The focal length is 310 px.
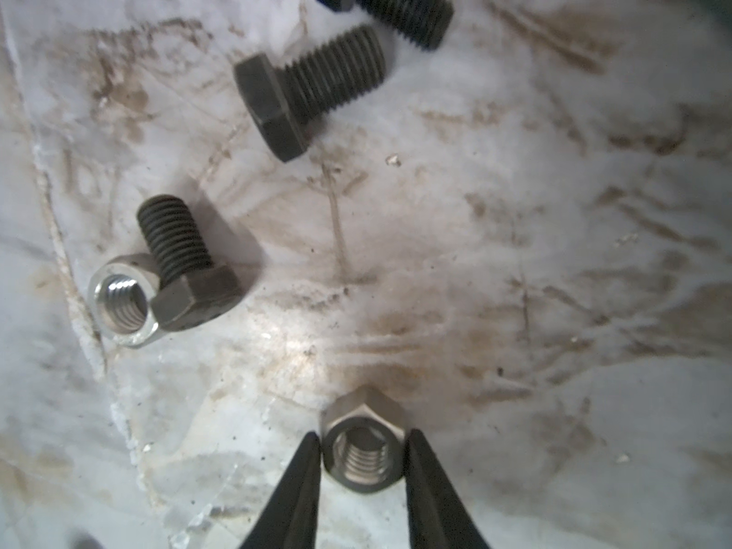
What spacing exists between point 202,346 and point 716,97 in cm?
15.3

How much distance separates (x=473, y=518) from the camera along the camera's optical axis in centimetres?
9.8

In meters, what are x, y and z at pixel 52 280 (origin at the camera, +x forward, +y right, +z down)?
(0.106, -0.109, 0.002)

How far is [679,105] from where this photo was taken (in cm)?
7.5

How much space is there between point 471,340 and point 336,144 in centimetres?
6.5

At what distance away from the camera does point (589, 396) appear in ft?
0.288

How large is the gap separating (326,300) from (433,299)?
0.032m

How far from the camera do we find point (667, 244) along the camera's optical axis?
8.0 cm

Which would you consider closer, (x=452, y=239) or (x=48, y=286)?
(x=452, y=239)

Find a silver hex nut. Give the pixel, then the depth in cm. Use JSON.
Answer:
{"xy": [360, 458], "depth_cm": 9.2}

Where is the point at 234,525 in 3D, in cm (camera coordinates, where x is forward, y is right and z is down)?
(11.0, -4.7, 8.4)

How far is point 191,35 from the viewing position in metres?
0.087

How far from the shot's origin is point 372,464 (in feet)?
0.300

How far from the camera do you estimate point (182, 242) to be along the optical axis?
8.3 centimetres

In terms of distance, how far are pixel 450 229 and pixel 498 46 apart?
0.145 feet

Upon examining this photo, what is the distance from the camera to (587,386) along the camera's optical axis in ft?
0.287

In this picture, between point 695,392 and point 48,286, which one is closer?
point 695,392
